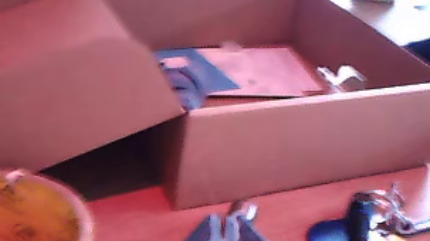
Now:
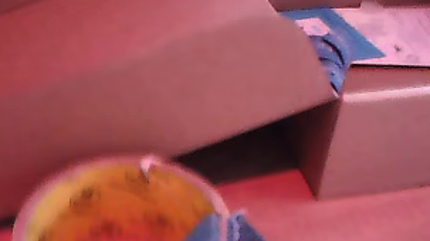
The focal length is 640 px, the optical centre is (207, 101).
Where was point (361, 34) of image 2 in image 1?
[218, 70]
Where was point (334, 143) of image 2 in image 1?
[185, 155]
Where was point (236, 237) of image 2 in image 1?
on the gripper
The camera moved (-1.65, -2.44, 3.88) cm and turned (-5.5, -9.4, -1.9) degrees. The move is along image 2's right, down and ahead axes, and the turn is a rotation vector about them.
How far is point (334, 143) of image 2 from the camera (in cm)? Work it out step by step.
Match in image 1: (185, 155)
Lens distortion: small
With the camera's turn undone = (185, 155) rotated by (5.5, 9.4, 1.9) degrees = (290, 94)
Shift in y = 94 - 143 = -49 px
Pixels from centre = 94 - 101 = -7 px
Depth = (focal length * move down - pixels from centre * move ahead) / shift = (640 * (-2.44) - (-7) * 3.88) / (-49) = (-1561.6 - (-27.16)) / (-49) = -1534.44 / (-49) = 31.3 cm
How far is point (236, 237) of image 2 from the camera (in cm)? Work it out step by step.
Match in image 1: it moves with the camera, so can't triangulate
Depth by eye ~ 11.8 cm
